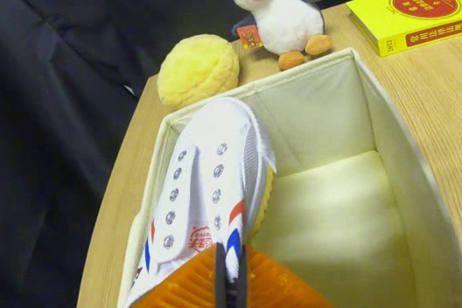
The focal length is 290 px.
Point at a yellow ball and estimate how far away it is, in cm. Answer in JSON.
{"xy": [199, 73], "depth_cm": 48.4}
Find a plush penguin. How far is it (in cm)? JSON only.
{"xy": [288, 20], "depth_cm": 46.1}
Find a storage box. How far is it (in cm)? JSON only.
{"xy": [358, 230], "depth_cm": 26.8}
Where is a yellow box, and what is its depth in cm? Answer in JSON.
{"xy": [420, 14], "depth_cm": 38.9}
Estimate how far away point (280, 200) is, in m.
0.34
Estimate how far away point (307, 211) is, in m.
0.32
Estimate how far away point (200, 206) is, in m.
0.16
